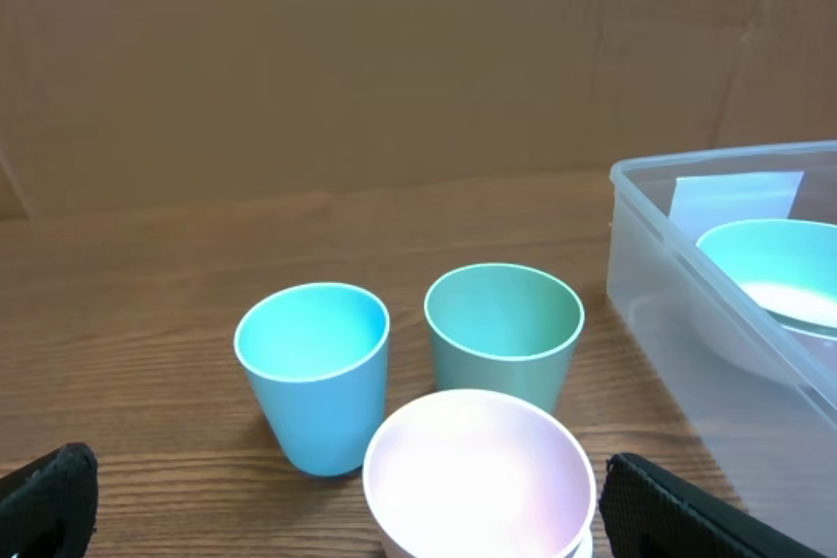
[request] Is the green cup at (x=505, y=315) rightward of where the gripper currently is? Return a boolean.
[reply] true
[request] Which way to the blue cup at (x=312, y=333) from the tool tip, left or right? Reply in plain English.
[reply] Relative to the gripper, the blue cup at (x=312, y=333) is on the left.
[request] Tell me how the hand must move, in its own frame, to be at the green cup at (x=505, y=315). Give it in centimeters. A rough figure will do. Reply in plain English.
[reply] Using the gripper's own axes, the move from the fingertips to the green cup at (x=505, y=315) is 9 cm to the right, 7 cm down and 19 cm forward.
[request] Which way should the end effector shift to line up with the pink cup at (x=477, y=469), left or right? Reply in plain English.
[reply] With the gripper as reference, the pink cup at (x=477, y=469) sits to the right.
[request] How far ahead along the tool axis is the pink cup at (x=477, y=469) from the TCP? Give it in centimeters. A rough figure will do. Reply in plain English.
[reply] Measured along the approach axis, the fingertips are short of the pink cup at (x=477, y=469) by 9 cm.
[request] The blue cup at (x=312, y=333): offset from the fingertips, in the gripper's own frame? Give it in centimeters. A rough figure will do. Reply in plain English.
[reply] The TCP reaches the blue cup at (x=312, y=333) after a tool-frame translation of 2 cm to the left, 8 cm down and 18 cm forward.
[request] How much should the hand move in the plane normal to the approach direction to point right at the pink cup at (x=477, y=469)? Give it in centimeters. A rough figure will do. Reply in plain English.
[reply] The sideways and vertical offset from the gripper's axis to the pink cup at (x=477, y=469) is 5 cm to the right and 9 cm down.
